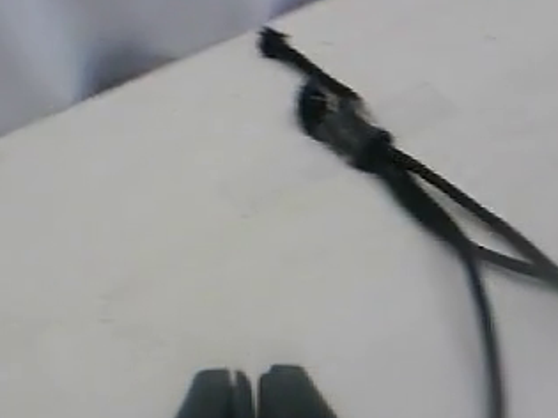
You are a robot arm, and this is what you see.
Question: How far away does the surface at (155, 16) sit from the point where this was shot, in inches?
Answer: 20.8 inches

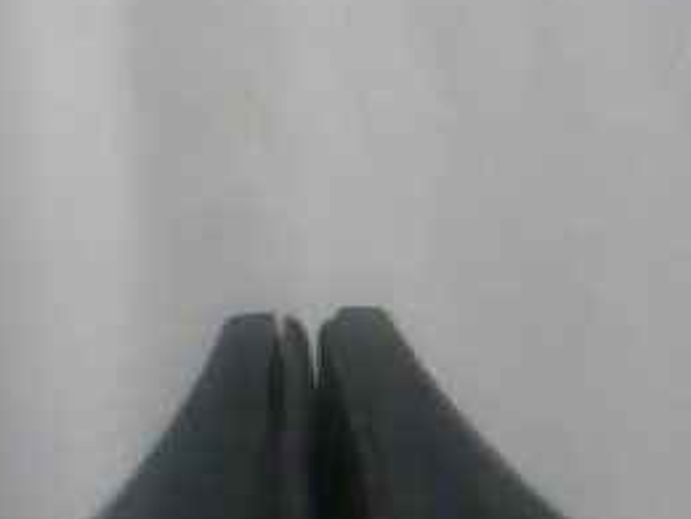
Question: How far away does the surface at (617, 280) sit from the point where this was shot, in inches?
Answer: 31.7 inches

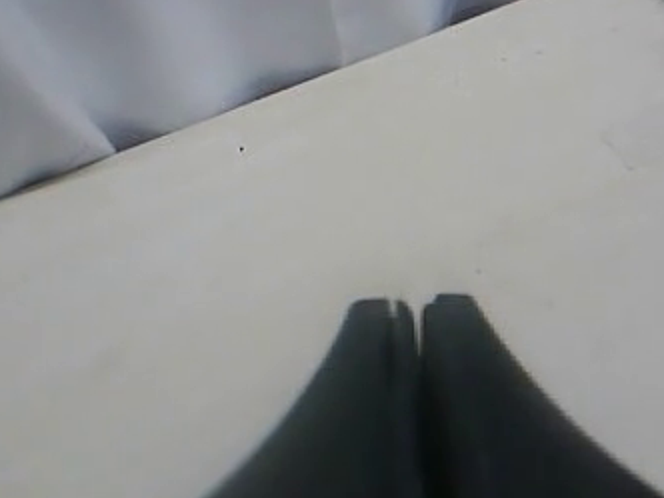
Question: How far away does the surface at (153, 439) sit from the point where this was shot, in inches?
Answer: 17.1 inches

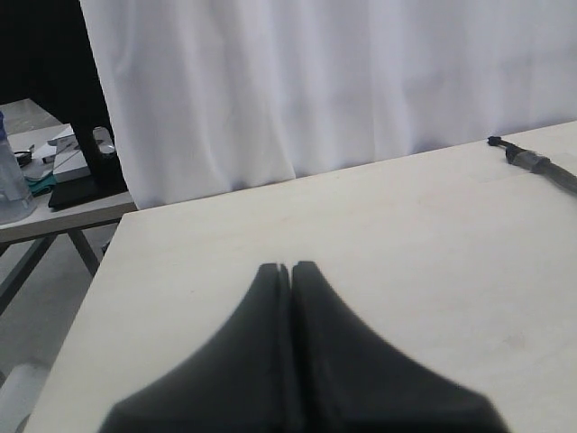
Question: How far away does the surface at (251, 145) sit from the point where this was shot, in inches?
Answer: 26.2 inches

